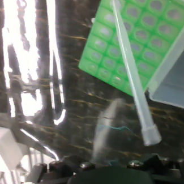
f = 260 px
Question: Distance of the green hole grid at (130, 35) from the lens?
[A] 517 mm
[B] 124 mm
[C] 253 mm
Answer: C

Question: What's the depth to pixel (176, 126)?
[A] 469 mm
[B] 737 mm
Answer: A

Question: Pixel (25, 64) or pixel (108, 30): which one is nearer the camera?
[A] pixel (108, 30)
[B] pixel (25, 64)
Answer: A

